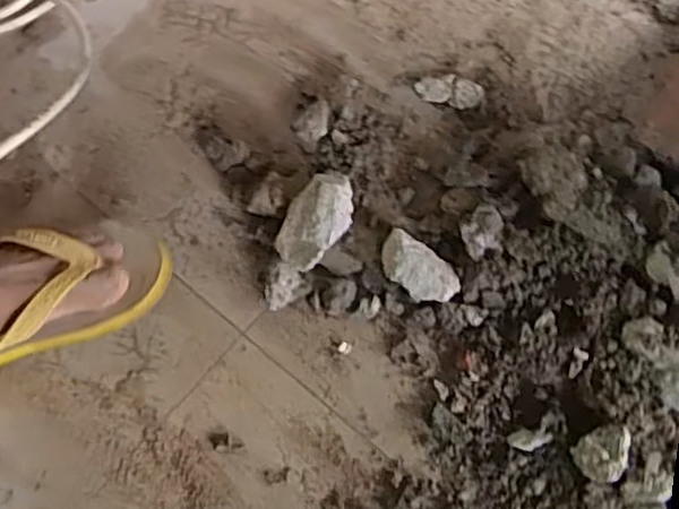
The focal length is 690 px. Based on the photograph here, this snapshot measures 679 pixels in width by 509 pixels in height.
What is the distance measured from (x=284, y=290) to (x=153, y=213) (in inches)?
5.72

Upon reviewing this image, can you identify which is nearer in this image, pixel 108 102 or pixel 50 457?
pixel 50 457

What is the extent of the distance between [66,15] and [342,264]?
0.391 m

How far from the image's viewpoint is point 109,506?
51.2 centimetres

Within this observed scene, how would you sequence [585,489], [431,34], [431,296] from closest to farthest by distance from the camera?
1. [585,489]
2. [431,296]
3. [431,34]

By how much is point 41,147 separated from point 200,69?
0.165m

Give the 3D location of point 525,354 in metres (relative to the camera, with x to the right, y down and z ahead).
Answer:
(0.140, 0.075, 0.521)

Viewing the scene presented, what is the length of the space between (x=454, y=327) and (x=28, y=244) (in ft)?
1.104

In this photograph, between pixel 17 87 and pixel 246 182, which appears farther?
pixel 17 87

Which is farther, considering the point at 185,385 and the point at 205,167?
the point at 205,167

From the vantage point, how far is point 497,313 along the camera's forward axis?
1.760 ft

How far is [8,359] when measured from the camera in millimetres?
543

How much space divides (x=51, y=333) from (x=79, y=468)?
10.5 centimetres

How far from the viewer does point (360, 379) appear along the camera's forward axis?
54.0 centimetres

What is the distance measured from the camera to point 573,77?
64.0 cm

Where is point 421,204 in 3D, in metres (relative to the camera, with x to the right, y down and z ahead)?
(0.070, -0.043, 0.589)

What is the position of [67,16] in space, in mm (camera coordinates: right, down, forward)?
(-273, -239, 693)

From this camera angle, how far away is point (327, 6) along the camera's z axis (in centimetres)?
68.7

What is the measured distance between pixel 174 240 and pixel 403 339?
0.214 metres

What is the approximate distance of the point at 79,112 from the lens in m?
0.653

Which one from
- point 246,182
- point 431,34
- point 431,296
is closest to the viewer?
point 431,296

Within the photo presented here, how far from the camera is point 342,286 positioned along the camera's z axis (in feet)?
1.822

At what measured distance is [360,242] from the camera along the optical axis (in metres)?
0.584
